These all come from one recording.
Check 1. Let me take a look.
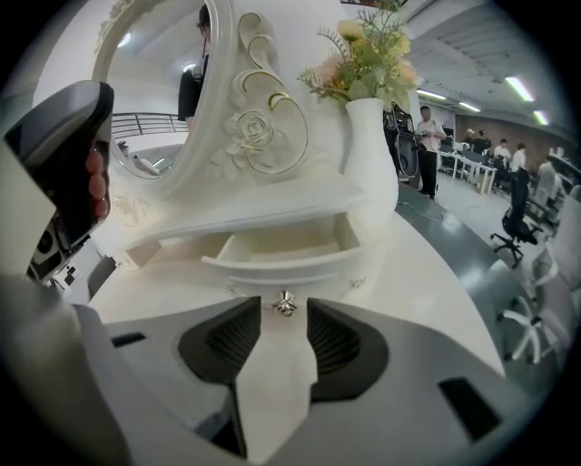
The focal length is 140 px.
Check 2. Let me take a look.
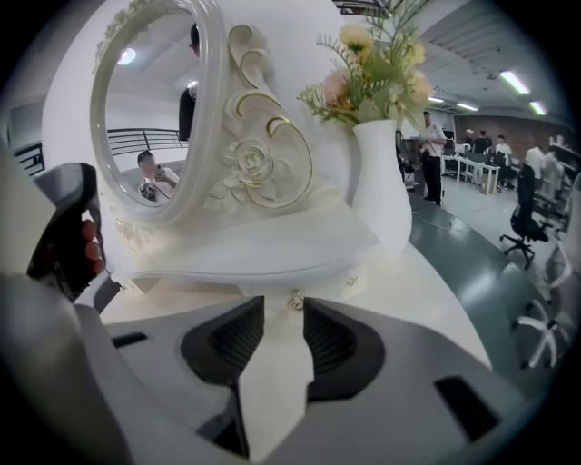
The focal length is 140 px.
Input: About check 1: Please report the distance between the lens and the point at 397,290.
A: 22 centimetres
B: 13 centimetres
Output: B
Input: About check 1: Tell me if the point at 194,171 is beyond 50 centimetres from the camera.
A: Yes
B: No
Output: B
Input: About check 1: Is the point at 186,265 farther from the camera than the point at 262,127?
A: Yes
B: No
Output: A
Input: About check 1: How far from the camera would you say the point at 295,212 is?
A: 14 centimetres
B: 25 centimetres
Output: A
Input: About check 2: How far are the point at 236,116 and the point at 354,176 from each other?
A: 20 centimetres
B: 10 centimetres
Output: A
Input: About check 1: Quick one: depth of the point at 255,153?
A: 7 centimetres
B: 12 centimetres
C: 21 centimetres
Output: C
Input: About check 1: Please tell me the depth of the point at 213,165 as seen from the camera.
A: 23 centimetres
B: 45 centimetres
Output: A
